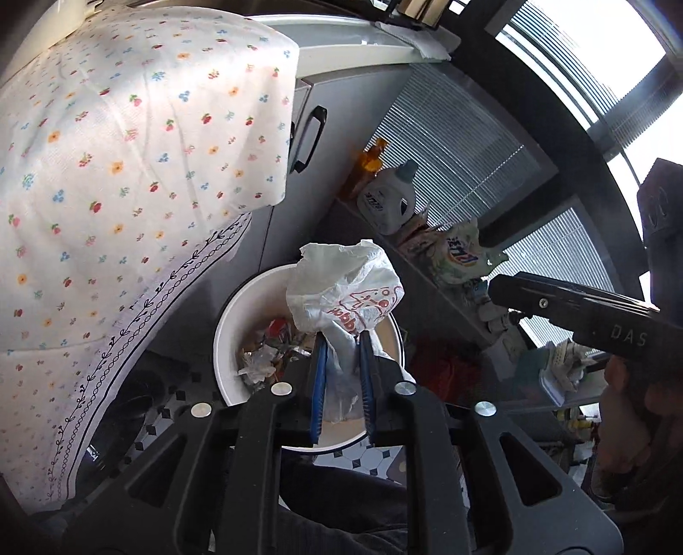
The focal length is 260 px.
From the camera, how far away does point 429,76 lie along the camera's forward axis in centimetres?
50.8

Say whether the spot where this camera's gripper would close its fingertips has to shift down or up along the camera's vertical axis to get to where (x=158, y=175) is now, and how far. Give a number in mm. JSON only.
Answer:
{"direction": "up", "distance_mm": 98}

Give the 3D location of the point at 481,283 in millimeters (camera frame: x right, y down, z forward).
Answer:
(464, 34, 782)

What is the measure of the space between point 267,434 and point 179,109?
16.5 centimetres

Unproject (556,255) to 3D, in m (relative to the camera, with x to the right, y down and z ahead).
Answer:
(0.678, -0.056, 0.617)

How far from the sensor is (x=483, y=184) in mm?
646

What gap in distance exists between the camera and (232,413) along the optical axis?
0.072 metres

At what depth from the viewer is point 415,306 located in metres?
0.979

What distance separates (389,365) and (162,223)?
0.190 meters

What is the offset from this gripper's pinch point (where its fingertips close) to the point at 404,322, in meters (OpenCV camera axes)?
(0.272, 0.177, 0.966)

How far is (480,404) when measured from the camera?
0.222 ft

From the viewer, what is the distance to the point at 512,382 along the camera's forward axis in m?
0.850

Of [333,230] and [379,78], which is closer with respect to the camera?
[379,78]

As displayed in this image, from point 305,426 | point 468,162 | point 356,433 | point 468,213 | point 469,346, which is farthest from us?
point 469,346

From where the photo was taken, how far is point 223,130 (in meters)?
0.156

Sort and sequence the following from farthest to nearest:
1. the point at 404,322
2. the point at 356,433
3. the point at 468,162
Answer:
1. the point at 404,322
2. the point at 468,162
3. the point at 356,433

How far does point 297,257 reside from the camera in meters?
1.046

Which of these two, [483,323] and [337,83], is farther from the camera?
[483,323]

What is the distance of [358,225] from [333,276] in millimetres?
755

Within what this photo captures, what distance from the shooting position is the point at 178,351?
528 millimetres

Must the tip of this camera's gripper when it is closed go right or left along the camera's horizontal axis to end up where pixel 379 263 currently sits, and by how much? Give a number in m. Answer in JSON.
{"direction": "right", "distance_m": 0.020}

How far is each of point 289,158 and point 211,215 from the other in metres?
0.168

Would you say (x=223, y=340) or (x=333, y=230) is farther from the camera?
(x=333, y=230)

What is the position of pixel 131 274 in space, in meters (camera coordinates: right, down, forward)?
(-0.172, 0.001, 0.165)

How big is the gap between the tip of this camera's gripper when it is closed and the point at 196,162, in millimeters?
157

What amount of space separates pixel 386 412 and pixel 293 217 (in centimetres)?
56.4

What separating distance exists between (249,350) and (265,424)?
1.382ft
